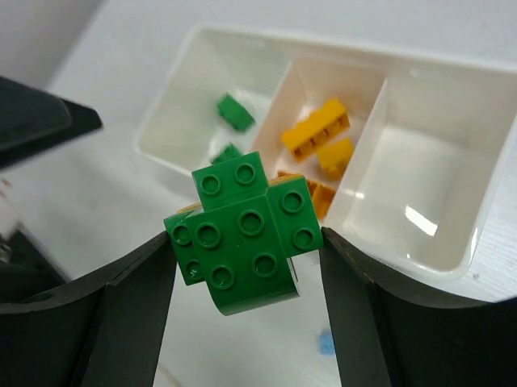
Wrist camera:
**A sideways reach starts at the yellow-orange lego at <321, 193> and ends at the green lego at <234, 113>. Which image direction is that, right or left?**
left

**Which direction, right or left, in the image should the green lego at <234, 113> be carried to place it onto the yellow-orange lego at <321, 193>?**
right

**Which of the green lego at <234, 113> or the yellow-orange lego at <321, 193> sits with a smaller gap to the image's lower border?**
the yellow-orange lego

